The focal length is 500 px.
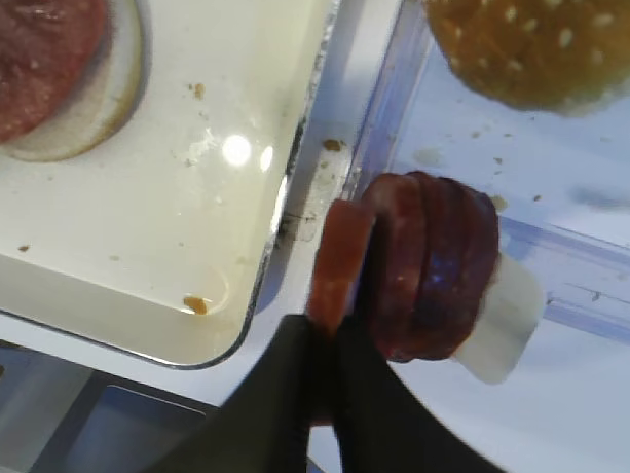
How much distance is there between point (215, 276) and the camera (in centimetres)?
21.6

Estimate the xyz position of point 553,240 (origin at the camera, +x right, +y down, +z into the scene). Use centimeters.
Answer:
(9.2, 0.1, 19.3)

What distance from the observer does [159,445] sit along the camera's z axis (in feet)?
1.663

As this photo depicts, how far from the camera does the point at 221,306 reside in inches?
8.72

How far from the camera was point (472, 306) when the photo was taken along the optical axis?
0.438 ft

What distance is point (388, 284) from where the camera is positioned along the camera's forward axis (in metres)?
0.125

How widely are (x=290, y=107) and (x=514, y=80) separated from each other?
0.098m

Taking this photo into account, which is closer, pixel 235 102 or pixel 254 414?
pixel 254 414

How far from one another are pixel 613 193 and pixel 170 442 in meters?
0.468

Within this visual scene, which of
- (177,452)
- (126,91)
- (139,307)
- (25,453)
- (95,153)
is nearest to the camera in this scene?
(177,452)

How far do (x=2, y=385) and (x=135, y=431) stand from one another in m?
0.139

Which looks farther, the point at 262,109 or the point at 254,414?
the point at 262,109

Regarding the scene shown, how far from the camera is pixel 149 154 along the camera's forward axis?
0.198m

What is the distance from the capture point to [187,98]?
18.7cm

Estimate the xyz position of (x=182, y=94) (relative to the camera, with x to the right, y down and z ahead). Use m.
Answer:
(-0.049, -0.053, 0.187)

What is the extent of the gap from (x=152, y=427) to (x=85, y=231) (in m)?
0.364

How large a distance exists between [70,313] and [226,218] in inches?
3.00

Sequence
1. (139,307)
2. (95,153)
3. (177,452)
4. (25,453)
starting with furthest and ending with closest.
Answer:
(25,453), (139,307), (95,153), (177,452)

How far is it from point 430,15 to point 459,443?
9.7 centimetres

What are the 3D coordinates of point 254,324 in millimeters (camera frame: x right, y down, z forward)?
(-27, 39, 226)

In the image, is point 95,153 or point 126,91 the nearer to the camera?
point 126,91

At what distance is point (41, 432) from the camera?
47.9 cm

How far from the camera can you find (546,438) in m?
0.229
